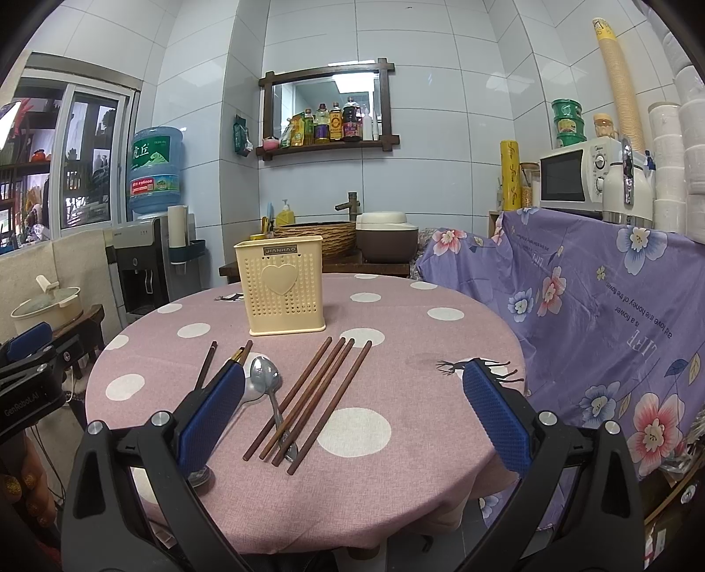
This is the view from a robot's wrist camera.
1. Which of the cream perforated utensil holder located at (280, 271) and the microwave located at (573, 171) is at the greater distance from the camera? Answer in a sentence.
The more distant is the microwave.
2. is the cream perforated utensil holder located at (280, 271) thinner than 7 centimeters across
(Y/N)
N.
3. Estimate the true distance between the woven basket located at (339, 235) and the metal spoon located at (265, 378). Report lengths in centimeters. Tell me briefly.
approx 82.7 centimeters
4. Work out how far the metal spoon located at (265, 378) is from the camera's viewpoint. Report lengths in centimeters. Tell me briefly.
Looks like 29.1 centimeters.
